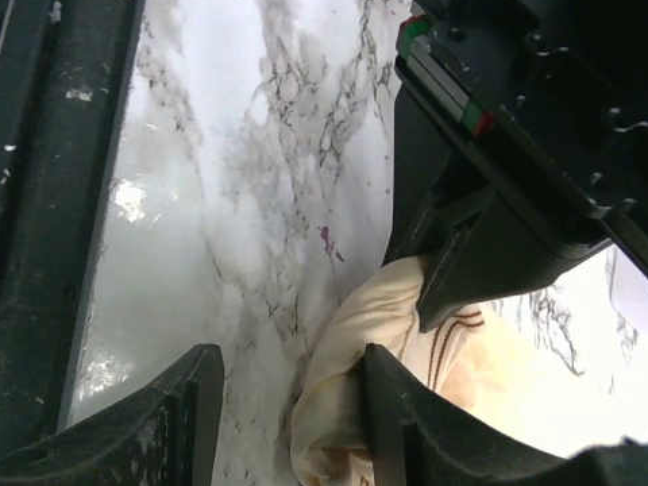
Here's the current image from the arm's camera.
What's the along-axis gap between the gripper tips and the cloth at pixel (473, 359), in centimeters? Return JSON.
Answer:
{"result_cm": 2.4}
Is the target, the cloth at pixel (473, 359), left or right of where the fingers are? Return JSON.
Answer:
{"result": "right"}
